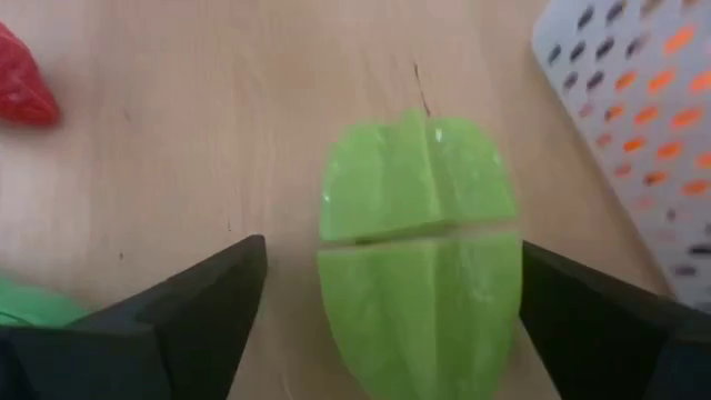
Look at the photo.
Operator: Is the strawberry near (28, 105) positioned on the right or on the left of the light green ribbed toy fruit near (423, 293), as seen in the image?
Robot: left
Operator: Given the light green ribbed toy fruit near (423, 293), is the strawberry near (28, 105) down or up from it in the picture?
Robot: up
